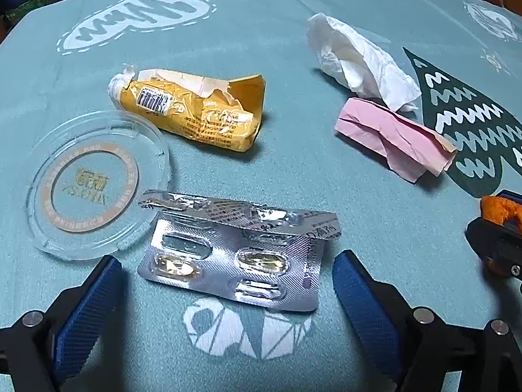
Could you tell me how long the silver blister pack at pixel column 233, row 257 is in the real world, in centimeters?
7.3 centimeters.
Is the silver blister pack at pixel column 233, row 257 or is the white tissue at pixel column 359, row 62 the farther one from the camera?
The white tissue is the farther one.
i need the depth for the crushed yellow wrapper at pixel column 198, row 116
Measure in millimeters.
Around 150 millimeters.
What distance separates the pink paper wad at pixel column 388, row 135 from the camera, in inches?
Depth: 5.4 inches.
